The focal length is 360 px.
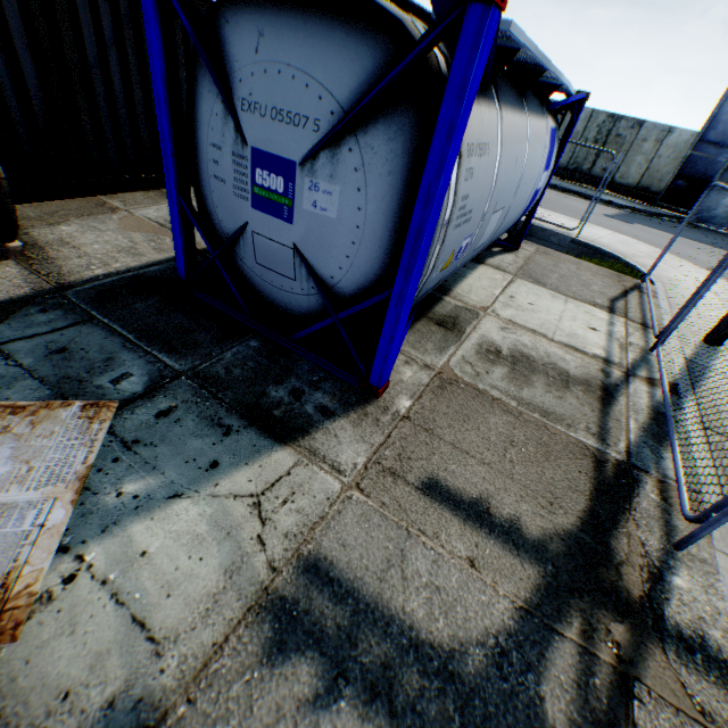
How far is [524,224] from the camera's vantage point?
8.20m

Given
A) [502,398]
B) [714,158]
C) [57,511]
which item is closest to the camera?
[57,511]

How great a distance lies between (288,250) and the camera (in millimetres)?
3393

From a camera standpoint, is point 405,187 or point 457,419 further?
point 457,419

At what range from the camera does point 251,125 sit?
3.00 m

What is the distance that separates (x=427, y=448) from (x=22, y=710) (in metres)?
2.78

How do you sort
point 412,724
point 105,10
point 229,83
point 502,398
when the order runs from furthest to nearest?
point 105,10 → point 502,398 → point 229,83 → point 412,724

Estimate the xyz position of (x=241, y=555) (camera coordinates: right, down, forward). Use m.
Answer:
(-0.77, 1.21, 2.29)

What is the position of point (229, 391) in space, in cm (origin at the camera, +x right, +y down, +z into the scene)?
(-124, 26, 335)

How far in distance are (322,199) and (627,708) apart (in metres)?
3.87

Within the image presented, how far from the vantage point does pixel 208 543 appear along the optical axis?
7.59 feet

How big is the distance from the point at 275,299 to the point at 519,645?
355 centimetres

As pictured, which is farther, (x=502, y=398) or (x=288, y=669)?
(x=502, y=398)

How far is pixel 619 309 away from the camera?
268 inches

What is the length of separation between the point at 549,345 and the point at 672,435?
1830 mm

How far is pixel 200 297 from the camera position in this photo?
446cm

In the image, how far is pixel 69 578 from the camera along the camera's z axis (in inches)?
80.1

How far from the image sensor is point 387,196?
9.21ft

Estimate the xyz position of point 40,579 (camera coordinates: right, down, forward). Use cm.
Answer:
(-178, 119, 201)

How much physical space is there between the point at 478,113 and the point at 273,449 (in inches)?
129

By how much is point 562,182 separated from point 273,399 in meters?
23.1

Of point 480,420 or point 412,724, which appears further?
point 480,420

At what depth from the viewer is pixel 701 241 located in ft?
49.7
